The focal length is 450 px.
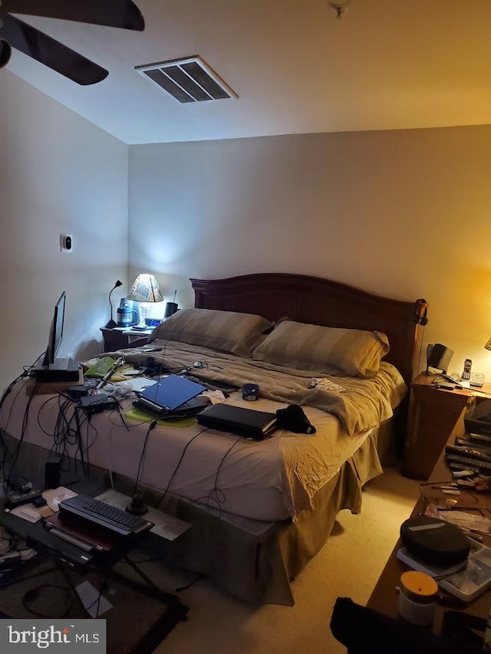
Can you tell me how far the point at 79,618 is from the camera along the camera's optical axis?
164cm

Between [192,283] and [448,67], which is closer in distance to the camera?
[448,67]

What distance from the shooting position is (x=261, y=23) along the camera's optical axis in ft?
7.47

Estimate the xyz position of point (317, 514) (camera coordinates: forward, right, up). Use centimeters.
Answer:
(203, 32, -84)

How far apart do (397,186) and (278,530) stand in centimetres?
261

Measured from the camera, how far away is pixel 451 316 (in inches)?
127

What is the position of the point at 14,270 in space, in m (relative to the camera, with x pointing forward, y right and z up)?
(3.49, -1.78, 0.44)

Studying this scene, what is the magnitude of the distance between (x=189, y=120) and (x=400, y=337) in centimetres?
244

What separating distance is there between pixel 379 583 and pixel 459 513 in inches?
17.5

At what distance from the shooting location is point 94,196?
418 cm

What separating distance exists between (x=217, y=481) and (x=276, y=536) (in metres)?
0.30

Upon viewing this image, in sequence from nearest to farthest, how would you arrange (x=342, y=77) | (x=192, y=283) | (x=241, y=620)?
1. (x=241, y=620)
2. (x=342, y=77)
3. (x=192, y=283)

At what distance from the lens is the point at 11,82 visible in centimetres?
329

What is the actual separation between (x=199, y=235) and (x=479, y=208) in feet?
7.67

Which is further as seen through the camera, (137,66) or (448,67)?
(137,66)

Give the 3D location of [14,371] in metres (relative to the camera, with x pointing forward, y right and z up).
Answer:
(3.60, -1.84, -0.35)

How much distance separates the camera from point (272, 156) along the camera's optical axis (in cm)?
381

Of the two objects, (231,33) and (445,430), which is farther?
(445,430)

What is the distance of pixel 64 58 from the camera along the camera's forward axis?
220 cm

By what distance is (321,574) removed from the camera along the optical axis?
2027 millimetres

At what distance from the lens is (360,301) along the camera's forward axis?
3.42m

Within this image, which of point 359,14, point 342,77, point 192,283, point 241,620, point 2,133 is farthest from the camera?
point 192,283

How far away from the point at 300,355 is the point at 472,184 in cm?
165
